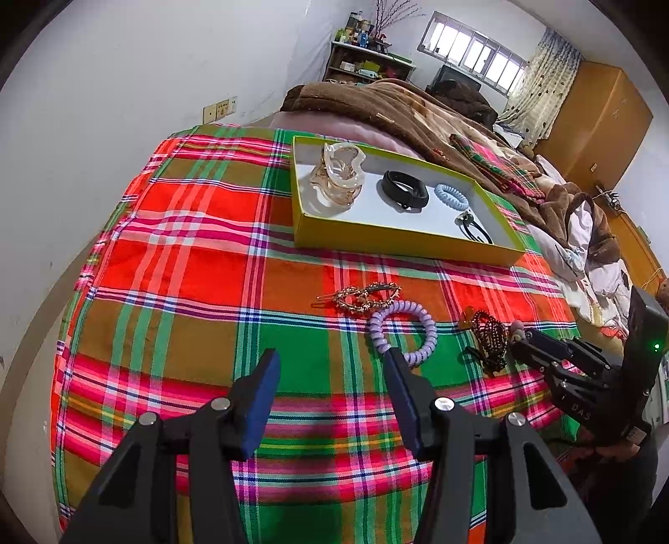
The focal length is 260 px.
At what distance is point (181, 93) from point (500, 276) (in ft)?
3.689

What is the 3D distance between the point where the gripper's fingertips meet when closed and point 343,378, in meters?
0.030

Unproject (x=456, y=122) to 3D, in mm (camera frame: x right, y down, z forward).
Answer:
(571, -749, 889)

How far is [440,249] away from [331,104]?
0.413m

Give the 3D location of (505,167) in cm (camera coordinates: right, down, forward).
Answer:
(68.7, -47.3, 75.5)

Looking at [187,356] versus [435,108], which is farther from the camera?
[435,108]

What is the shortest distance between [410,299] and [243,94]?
138.9 cm

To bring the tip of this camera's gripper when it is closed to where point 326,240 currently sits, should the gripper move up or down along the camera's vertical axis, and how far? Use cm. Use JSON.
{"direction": "up", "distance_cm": 7.1}

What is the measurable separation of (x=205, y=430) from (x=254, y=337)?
0.090 m

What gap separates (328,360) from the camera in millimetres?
155

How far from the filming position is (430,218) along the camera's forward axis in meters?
0.274

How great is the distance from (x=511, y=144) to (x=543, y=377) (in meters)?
2.529

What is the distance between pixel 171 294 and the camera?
0.482 feet

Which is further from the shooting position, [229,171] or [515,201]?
[515,201]

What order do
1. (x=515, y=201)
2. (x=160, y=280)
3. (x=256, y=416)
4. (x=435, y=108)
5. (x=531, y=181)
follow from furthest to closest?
(x=435, y=108)
(x=531, y=181)
(x=515, y=201)
(x=160, y=280)
(x=256, y=416)

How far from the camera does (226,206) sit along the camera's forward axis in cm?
20.4

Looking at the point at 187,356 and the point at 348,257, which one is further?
the point at 348,257

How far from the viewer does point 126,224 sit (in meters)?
0.163

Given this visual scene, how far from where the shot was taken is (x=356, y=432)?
0.133m

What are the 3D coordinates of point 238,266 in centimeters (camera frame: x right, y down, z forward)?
(-6.5, -1.5, 17.4)

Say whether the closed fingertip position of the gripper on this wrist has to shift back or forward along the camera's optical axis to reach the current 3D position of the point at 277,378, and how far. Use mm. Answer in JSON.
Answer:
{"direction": "back", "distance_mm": 21}

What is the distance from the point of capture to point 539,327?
0.229 metres

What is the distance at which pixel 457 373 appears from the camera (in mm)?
171

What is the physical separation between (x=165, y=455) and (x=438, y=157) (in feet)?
2.035

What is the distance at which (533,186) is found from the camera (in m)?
0.710

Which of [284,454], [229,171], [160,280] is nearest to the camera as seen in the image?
[284,454]

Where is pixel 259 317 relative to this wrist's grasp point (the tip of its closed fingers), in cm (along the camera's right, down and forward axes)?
(-4.5, -1.6, 2.8)
